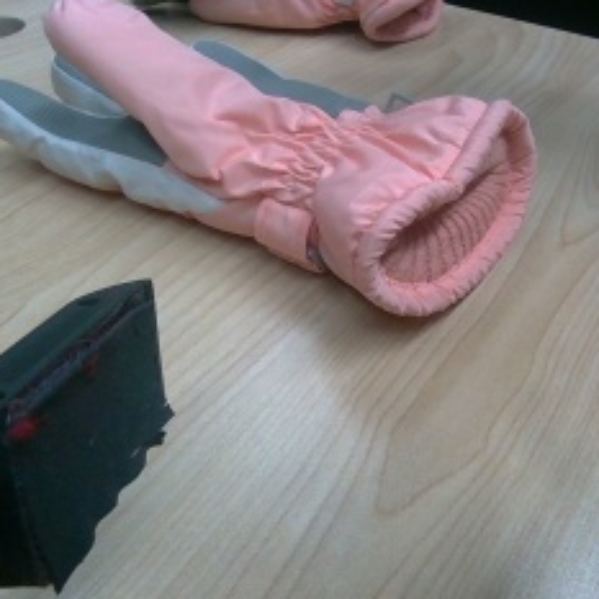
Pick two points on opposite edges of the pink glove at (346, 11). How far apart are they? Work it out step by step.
Real size ≈ 16.6 cm
Edges: (194, 11), (440, 11)
Apparent size = 440 − 194 = 246 px
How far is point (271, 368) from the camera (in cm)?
16.2
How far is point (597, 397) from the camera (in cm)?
15.8
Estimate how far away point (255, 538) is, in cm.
12.6
